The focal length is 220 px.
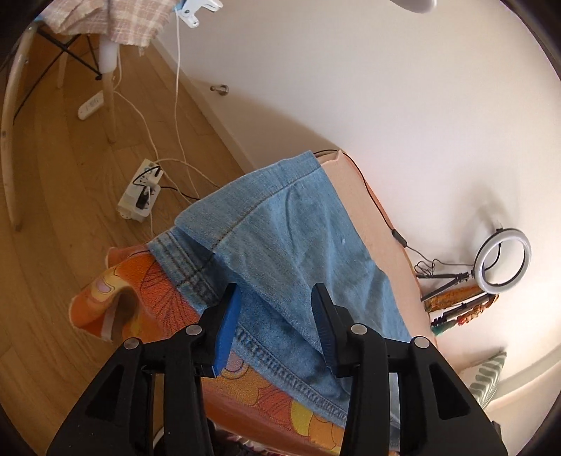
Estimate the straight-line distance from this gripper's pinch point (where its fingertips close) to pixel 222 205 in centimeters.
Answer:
6.4

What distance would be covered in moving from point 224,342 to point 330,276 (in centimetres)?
13.9

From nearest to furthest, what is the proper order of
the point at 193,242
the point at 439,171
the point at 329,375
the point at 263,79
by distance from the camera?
the point at 193,242
the point at 329,375
the point at 439,171
the point at 263,79

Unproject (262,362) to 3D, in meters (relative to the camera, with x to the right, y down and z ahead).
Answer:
(-0.008, 0.076, 0.112)

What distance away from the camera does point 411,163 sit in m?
0.518

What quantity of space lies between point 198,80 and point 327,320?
0.954 metres

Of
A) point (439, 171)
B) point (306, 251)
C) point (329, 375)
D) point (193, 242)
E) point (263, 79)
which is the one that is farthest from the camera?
point (263, 79)

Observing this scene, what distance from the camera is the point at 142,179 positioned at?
366 mm

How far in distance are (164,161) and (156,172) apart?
18.7 cm

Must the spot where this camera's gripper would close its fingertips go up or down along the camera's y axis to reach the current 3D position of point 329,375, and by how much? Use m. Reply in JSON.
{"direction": "down", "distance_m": 0.077}

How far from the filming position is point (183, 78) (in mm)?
694

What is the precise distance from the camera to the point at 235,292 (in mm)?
106

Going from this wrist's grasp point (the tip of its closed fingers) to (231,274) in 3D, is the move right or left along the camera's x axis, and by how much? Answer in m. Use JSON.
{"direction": "left", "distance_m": 0.024}

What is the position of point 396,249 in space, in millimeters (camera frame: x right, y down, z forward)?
(312, 41, 499)

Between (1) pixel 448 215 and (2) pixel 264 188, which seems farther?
(1) pixel 448 215

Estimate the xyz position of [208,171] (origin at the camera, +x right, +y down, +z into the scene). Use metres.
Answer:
(-0.210, -0.195, 0.634)

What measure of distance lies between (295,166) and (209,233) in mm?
158

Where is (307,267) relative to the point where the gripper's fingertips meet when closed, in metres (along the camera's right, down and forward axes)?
(0.027, -0.007, 0.048)

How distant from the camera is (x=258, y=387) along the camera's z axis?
106 millimetres

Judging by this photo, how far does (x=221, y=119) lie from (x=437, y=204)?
0.807m

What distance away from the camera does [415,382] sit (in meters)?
0.047

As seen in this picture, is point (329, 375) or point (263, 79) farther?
point (263, 79)

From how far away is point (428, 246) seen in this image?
584 millimetres

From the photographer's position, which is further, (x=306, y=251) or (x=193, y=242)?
(x=306, y=251)

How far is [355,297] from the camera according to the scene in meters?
0.217

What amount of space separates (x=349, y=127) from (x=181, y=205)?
51.9 cm

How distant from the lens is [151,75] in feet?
1.916
